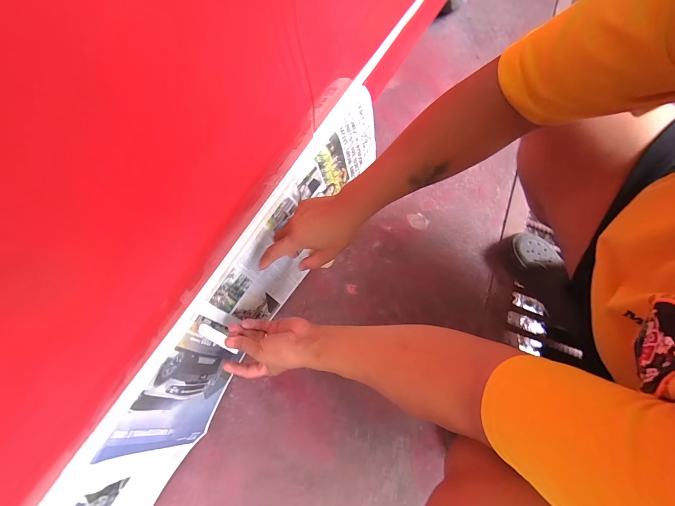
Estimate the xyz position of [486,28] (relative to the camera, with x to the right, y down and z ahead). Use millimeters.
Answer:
(543, -816, 1040)

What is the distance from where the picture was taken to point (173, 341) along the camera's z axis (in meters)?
0.429

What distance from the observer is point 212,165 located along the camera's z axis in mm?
587

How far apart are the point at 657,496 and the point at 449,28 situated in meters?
1.369

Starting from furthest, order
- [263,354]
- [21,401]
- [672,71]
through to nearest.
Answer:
1. [21,401]
2. [263,354]
3. [672,71]

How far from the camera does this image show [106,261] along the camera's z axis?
0.577m

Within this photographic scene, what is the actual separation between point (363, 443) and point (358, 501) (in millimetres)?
91

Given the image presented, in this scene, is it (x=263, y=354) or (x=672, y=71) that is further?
(x=263, y=354)

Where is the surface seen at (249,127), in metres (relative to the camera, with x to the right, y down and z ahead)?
(-0.168, -0.238, 0.543)

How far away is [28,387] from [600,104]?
89.9 cm

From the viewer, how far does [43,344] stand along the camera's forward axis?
0.529 m

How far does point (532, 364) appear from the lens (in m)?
0.238

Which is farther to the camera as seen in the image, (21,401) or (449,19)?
(449,19)

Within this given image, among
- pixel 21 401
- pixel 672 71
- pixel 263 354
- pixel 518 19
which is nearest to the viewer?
pixel 672 71

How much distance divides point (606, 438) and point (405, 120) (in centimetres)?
89.1

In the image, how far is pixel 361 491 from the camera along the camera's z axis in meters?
0.539

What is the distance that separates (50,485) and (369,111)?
0.813m

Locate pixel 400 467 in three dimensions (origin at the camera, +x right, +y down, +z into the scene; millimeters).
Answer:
(123, 415, 552)

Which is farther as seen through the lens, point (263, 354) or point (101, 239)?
point (101, 239)

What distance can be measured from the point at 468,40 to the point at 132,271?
1.308 metres

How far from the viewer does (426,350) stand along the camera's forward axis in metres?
0.315

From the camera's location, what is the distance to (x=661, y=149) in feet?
1.159

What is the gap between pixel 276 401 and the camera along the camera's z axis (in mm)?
607
